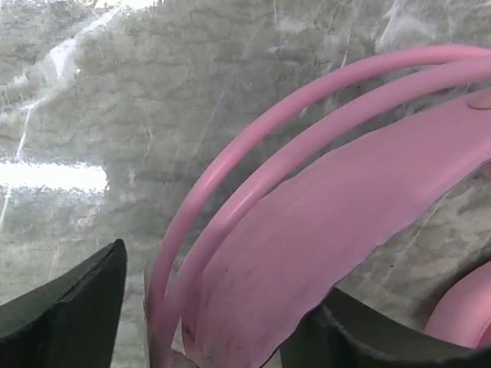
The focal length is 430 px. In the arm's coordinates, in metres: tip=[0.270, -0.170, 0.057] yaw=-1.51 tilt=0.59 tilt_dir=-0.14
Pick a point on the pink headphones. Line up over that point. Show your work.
Pink headphones: at (237, 293)
Where the gripper would land: (198, 254)
Offset right in the image ~ 0.006 m
Offset up in the image ~ 0.007 m, ignoring height (the point only appears below the landing spot because of the viewpoint)
Image right, in the arm's axes = (cos(yaw), sin(yaw)) = (cos(-1.51), sin(-1.51)) = (0.061, -0.998)
Image up, in the arm's axes = (-sin(yaw), cos(yaw)) = (0.998, 0.061)
Move = offset right * image right + offset up * image up = 0.006 * (0.061, -0.998) + 0.007 * (0.998, 0.061) = (0.007, -0.006) m
New position = tip + move = (0.270, -0.170) + (0.007, -0.006) = (0.277, -0.176) m
Distance to move = sqrt(0.007**2 + (-0.006)**2) = 0.009 m
Lined up before moving (within 0.02 m)? 0.009 < 0.02, so yes
